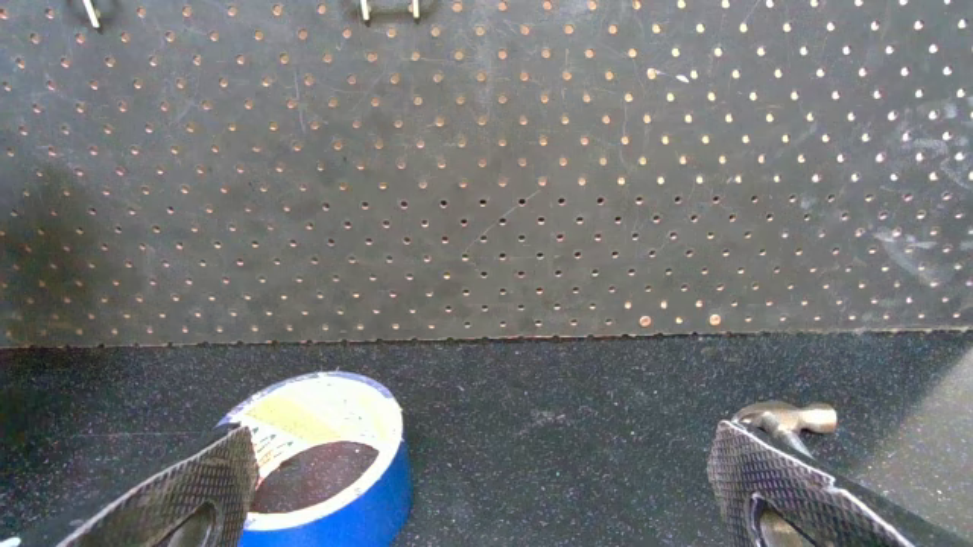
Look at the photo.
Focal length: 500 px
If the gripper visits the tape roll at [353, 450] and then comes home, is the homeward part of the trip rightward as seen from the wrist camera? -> yes
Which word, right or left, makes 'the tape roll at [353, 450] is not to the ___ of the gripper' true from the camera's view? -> right
